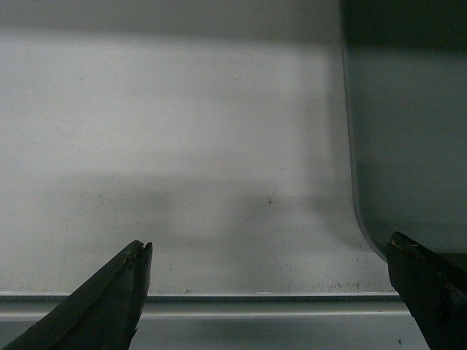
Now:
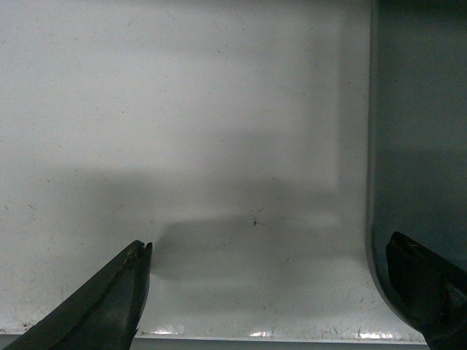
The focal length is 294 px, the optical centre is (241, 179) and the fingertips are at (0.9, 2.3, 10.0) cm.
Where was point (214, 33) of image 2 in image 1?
[232, 67]
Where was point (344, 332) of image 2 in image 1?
[346, 286]
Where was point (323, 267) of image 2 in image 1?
[325, 234]
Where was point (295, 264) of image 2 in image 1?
[303, 233]
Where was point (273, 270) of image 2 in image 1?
[286, 238]
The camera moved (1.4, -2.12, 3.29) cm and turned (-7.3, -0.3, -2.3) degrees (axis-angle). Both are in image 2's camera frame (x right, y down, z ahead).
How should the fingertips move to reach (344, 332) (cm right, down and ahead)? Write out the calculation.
Match in image 1: (346, 286)
Lens distortion: small
Corrected for the turn = (346, 286) rotated by (7.3, 0.3, 2.3) degrees = (340, 249)
Shift in y = 249 − 332 = -83 px
Pixels from centre = 249 − 179 = 70 px
Depth = (focal length × move down − pixels from centre × move ahead) ÷ shift = (294 × (-2.12) − 70 × 3.29) ÷ (-83) = (-623.28 − 230.3) ÷ (-83) = -853.58 ÷ (-83) = 10.3 cm
Right of the camera = (x − centre x) × depth ÷ focal length = (344 − 241) × 10.3 ÷ 294 = 3.6 cm
Down from the camera = (y − centre y) × depth ÷ focal length = (332 − 179) × 10.3 ÷ 294 = 5.4 cm
From the fingertips = (right, down, depth) − fingertips = (3.6, 5.4, 10.3) − (0.9, 2.3, 10.0) = (2.7, 3.1, 0.3) cm
Between the fingers? no
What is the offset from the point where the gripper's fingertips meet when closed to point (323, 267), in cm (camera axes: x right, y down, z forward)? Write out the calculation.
Match in image 1: (325, 234)
Lens distortion: small
Corrected for the turn = (325, 234) rotated by (7.3, 0.3, 2.3) degrees = (324, 199)
Shift in y = 199 − 267 = -68 px
Pixels from centre = 199 − 179 = 20 px
Depth = (focal length × move down − pixels from centre × move ahead) ÷ shift = (294 × (-2.12) − 20 × 3.29) ÷ (-68) = (-623.28 − 65.8) ÷ (-68) = -689.08 ÷ (-68) = 10.1 cm
Right of the camera = (x − centre x) × depth ÷ focal length = (323 − 241) × 10.1 ÷ 294 = 2.8 cm
Down from the camera = (y − centre y) × depth ÷ focal length = (267 − 179) × 10.1 ÷ 294 = 3.0 cm
From the fingertips = (right, down, depth) − fingertips = (2.8, 3.0, 10.1) − (0.9, 2.3, 10.0) = (1.9, 0.7, 0.1) cm
Between the fingers? yes
